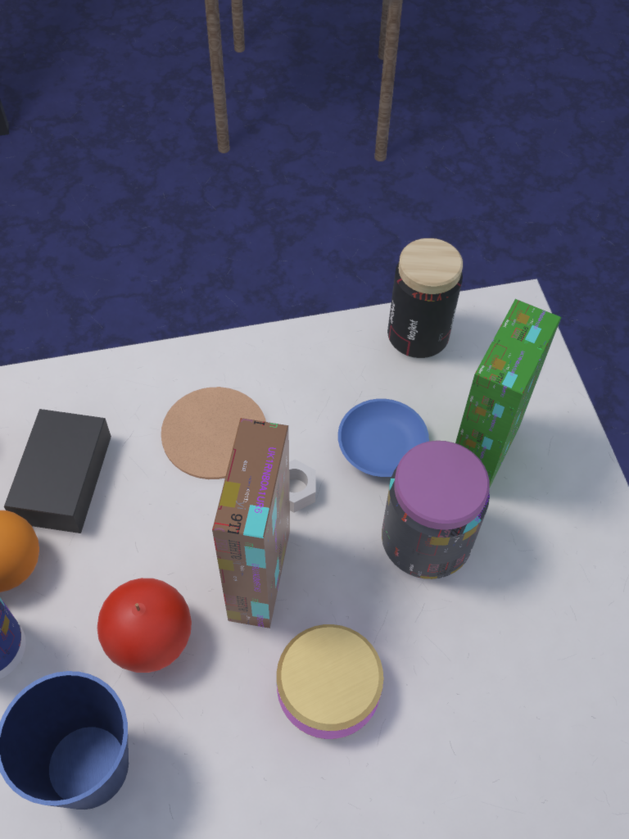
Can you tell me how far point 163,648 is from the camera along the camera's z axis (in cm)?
73.6

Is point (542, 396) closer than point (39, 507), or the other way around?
point (39, 507)

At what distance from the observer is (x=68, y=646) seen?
2.593ft

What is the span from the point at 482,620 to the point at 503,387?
21.2 cm

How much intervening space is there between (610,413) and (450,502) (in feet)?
4.18

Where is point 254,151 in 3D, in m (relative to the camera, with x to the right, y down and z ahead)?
(-0.146, -0.651, 2.300)

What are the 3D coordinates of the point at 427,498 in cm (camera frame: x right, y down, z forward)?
(8.9, 6.2, 74.4)

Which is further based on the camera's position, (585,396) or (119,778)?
(585,396)

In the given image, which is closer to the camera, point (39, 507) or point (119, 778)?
point (119, 778)

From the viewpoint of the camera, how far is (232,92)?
7.913ft

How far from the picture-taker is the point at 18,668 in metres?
0.78

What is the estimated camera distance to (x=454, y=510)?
2.424 feet

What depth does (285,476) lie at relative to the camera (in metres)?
0.73

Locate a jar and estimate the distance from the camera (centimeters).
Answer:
(435, 509), 73.9 centimeters

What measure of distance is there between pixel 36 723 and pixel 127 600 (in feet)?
0.36

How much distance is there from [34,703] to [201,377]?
0.36m

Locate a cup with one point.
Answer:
[65,741]

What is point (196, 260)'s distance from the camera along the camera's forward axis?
2112 mm

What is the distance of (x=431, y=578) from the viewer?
819 millimetres
